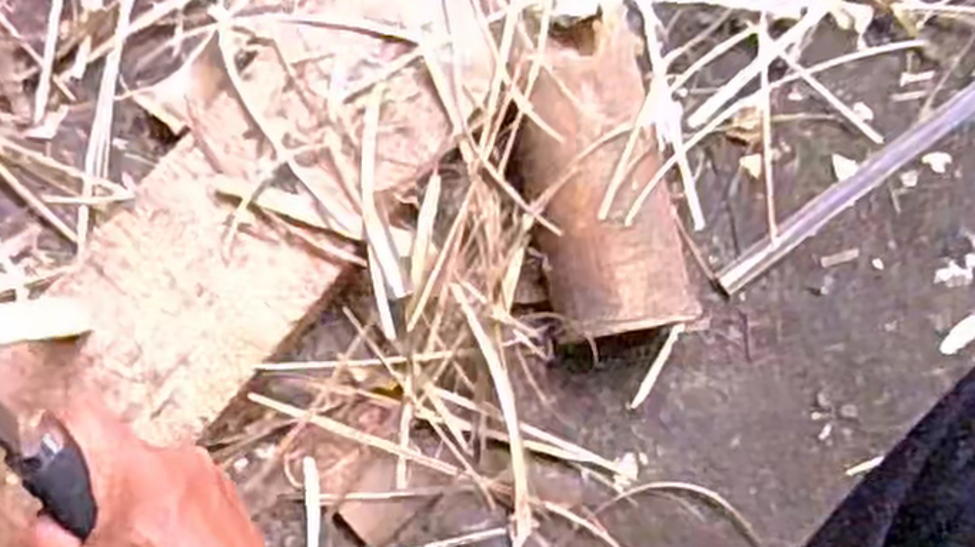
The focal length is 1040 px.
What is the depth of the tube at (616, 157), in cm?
61.5
